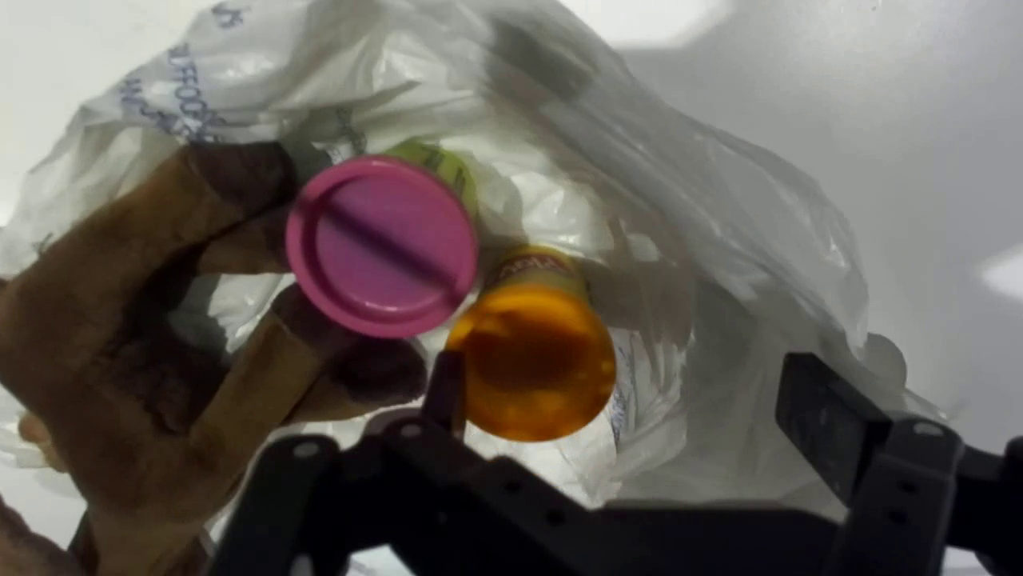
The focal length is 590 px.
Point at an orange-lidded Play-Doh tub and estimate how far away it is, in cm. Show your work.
Position in the image: (532, 364)
Opposite edges: (509, 275), (556, 439)
Span in the image = sqrt((556 - 509)**2 + (439 - 275)**2) = 171 px
True span ~ 5.1 cm
Depth = focal length * true span / span in the image = 590 * 5.1 / 171 = 17.6 cm
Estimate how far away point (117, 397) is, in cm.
18.8
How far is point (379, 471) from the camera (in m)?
0.111
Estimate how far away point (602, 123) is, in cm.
13.6
